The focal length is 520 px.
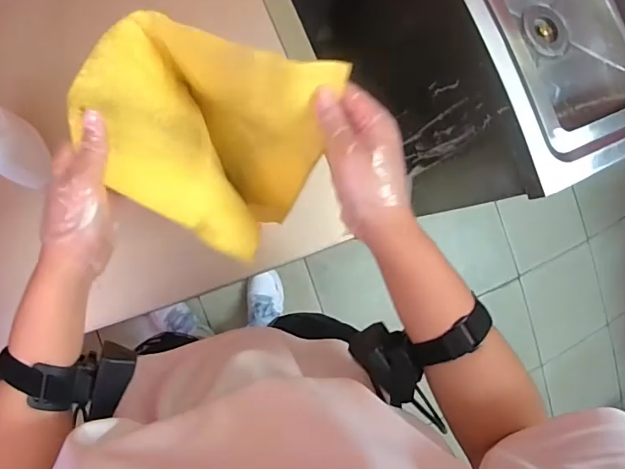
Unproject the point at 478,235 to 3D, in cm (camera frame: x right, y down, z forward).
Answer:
(48.3, 0.9, 145.3)

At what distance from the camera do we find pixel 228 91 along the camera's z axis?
37.5cm

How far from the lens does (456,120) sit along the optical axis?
2.768ft

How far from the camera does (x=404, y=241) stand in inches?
14.22

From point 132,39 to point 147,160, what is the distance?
9.0 centimetres

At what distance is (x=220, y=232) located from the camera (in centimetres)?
41.0

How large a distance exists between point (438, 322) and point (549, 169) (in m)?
0.400

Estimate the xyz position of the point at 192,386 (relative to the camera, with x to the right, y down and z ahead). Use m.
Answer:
(-0.103, 0.136, 0.440)

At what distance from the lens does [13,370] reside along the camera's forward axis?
315 millimetres

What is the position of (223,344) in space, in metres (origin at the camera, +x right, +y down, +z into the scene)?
(-0.087, 0.111, 0.509)

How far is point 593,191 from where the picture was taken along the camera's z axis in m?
1.499

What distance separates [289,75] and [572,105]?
756 mm

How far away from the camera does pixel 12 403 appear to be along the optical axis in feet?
1.014

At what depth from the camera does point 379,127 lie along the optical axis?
0.359 metres

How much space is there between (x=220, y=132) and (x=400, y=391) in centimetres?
26.3

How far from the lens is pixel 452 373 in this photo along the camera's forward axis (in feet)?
1.276

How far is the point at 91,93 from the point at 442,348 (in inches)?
12.33
